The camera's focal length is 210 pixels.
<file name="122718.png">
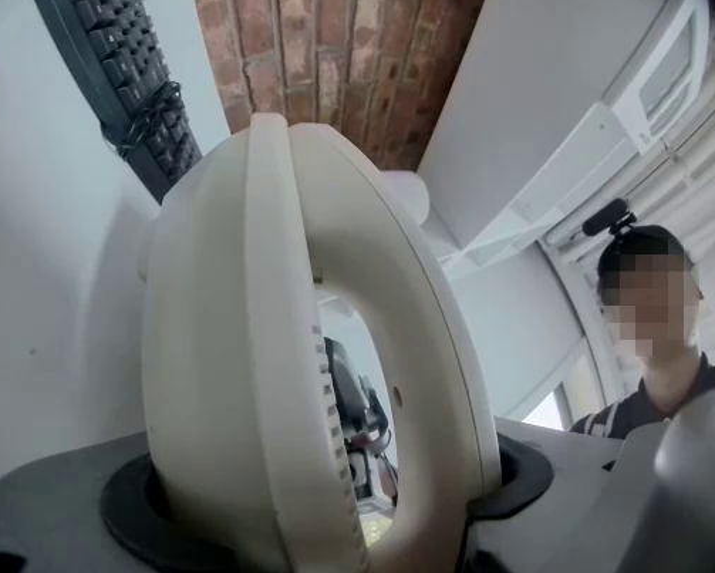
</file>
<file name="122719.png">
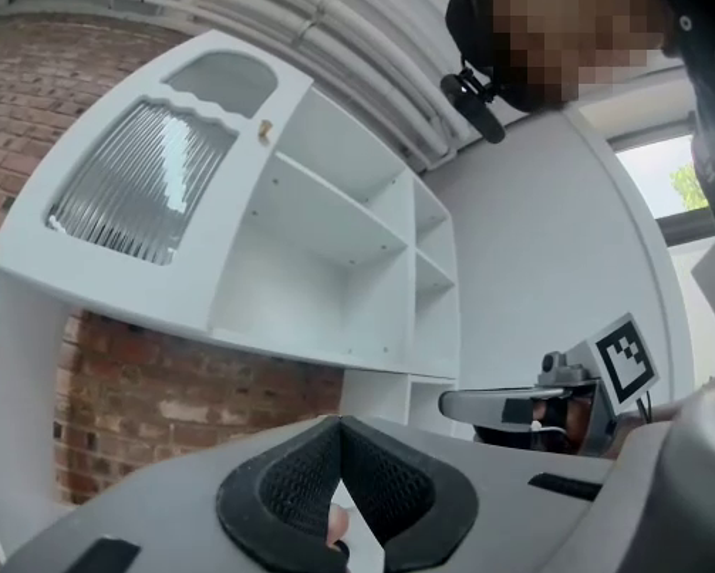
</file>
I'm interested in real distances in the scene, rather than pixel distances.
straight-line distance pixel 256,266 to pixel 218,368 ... 10.9 inches
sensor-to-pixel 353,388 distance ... 21.7 inches
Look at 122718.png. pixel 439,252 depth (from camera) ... 19.5 inches
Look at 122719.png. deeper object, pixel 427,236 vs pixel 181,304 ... Pixel 427,236
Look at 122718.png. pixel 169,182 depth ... 5.6 inches
